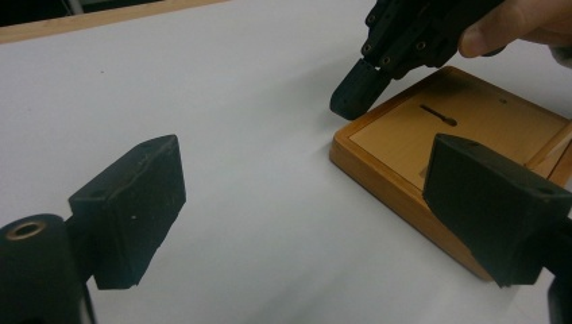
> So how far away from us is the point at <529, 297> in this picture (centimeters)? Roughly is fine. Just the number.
15
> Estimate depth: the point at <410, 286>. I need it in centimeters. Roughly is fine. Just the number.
15
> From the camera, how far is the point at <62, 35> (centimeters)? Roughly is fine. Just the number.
31
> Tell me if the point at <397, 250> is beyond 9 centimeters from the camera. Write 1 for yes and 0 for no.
1
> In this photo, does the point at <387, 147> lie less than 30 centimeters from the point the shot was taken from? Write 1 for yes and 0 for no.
1
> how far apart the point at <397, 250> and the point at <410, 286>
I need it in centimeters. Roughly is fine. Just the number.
2
